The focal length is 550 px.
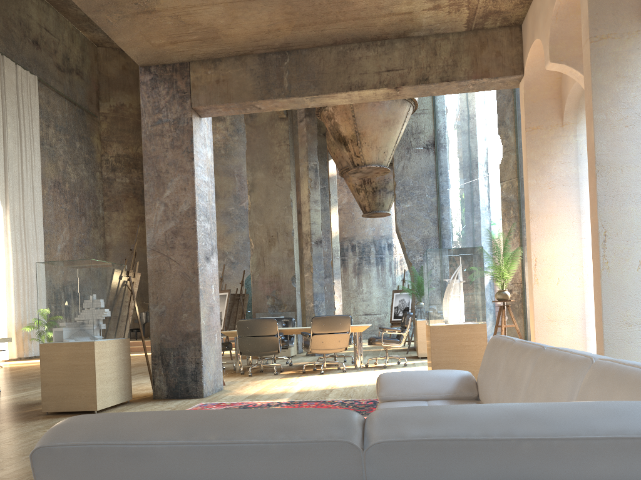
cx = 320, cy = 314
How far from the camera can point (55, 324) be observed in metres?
43.6

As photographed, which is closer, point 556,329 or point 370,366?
point 556,329

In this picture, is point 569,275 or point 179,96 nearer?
point 569,275

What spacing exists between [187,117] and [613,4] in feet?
14.2

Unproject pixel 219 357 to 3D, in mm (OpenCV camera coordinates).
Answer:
(-1262, 544, 6868)

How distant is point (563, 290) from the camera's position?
579 cm

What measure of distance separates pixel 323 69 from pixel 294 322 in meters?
5.23

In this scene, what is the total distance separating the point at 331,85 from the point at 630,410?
5920mm

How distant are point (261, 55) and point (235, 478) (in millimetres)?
6229

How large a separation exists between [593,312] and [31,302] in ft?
75.9

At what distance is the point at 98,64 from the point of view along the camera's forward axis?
68.9 ft

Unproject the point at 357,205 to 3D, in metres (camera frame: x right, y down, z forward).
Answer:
(1.32, -3.83, 19.44)

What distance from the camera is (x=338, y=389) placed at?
649 centimetres

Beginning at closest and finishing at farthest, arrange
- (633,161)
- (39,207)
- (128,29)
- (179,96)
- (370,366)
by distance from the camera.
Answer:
(633,161) → (128,29) → (179,96) → (370,366) → (39,207)

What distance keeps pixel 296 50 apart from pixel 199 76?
3.75 feet

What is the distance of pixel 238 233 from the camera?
66.8 feet

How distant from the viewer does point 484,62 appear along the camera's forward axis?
19.2ft

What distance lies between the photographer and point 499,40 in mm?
5822

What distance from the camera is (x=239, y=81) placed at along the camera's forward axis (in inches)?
244

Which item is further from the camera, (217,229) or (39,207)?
(217,229)

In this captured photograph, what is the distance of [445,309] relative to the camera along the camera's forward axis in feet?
108

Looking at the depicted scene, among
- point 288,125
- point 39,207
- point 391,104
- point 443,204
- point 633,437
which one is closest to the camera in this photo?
point 633,437

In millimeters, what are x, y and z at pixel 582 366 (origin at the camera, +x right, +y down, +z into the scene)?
(775, 155, 1627)
